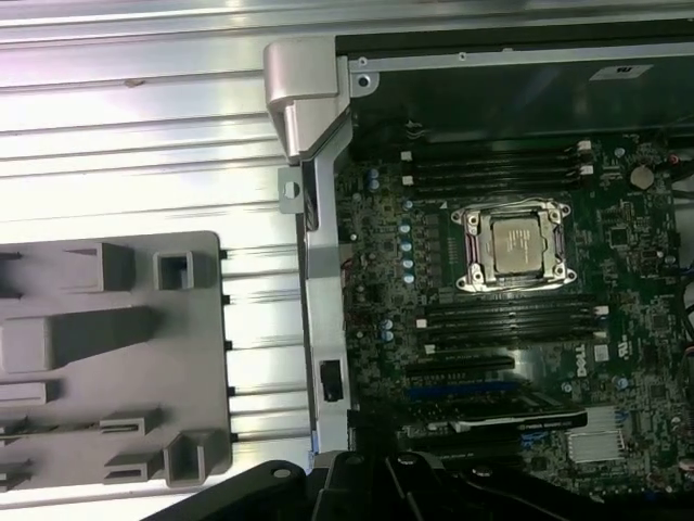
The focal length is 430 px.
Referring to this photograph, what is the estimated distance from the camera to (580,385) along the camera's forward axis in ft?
1.176

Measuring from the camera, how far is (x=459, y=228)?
14.19 inches

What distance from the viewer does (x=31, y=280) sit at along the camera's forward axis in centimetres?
36.3

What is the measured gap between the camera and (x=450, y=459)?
35.3 centimetres

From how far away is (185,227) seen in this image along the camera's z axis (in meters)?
0.375

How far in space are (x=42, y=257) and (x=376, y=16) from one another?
1.182 ft

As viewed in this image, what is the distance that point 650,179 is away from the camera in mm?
359

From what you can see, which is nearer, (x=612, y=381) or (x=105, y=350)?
(x=105, y=350)

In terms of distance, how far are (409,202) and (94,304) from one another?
279 mm

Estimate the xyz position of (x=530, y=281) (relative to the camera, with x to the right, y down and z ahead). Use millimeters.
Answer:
(154, 12, 356)

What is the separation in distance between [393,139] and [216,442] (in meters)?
0.288

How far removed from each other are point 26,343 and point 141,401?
0.155m

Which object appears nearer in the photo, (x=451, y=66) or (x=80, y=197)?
(x=451, y=66)

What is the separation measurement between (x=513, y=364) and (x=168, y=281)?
29.0cm

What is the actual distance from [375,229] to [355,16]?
0.641 ft

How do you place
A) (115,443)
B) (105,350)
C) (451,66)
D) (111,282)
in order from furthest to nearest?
1. (115,443)
2. (111,282)
3. (105,350)
4. (451,66)

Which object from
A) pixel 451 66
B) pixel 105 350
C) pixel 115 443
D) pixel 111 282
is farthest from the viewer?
pixel 115 443

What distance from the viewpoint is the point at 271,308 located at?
1.226ft

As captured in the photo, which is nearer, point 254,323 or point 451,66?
point 451,66

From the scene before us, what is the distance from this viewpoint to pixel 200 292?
368 millimetres

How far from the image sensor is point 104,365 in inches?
14.25

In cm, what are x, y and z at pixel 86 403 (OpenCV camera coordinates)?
(-22.0, 11.6, 36.0)

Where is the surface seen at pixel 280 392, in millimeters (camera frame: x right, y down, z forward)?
(-56, 108, 371)
